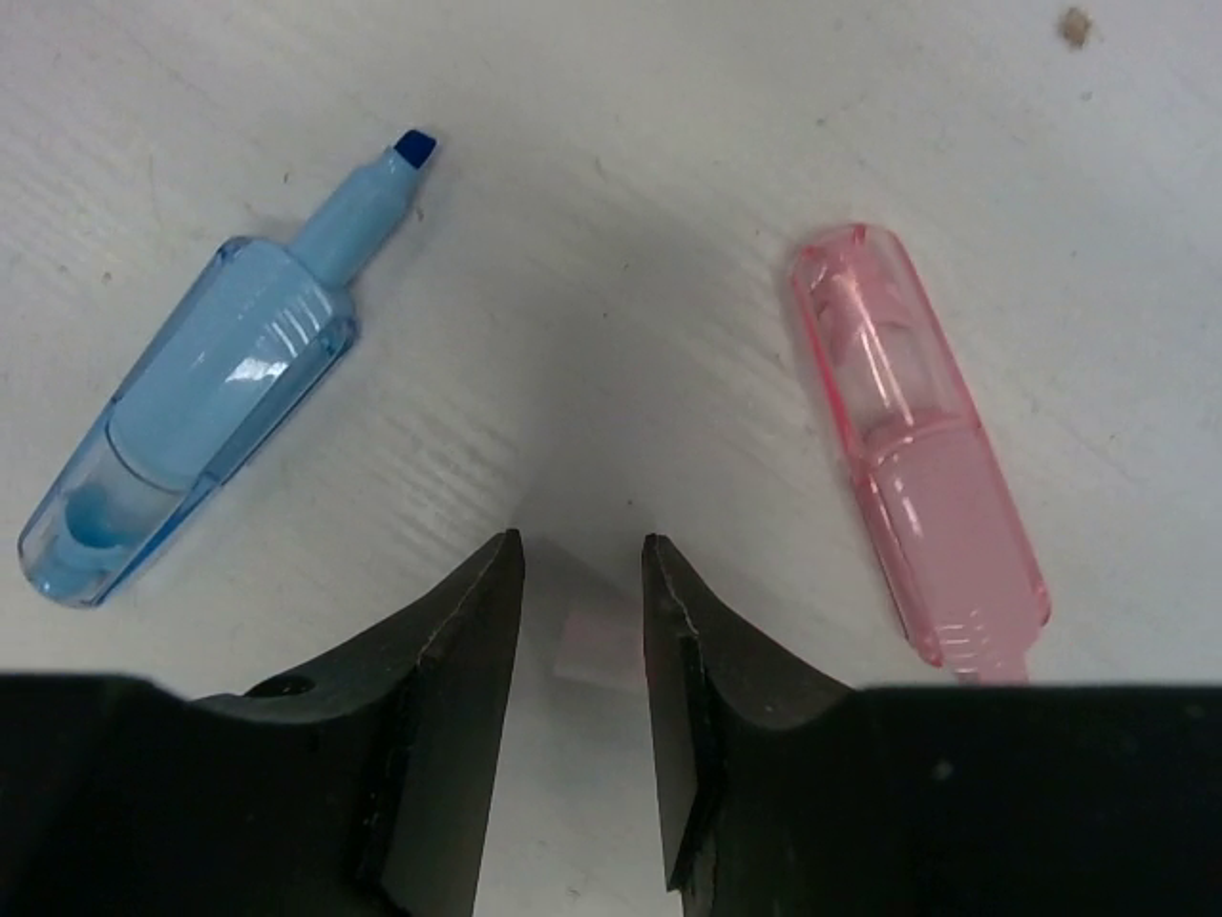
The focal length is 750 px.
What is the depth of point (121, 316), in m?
0.143
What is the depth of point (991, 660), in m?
0.145
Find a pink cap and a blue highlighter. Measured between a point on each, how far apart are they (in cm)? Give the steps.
Pink cap: pixel (915, 447), depth: about 13.6 cm
Blue highlighter: pixel (191, 447), depth: about 13.6 cm
Difference across the image: about 13.2 cm
Depth difference = 13.6 - 13.6 = 0.0 cm
Straight-line distance = sqrt(difference across the image^2 + depth difference^2) = sqrt(13.2^2 + 0.0^2) = 13.2 cm
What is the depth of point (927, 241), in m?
0.135
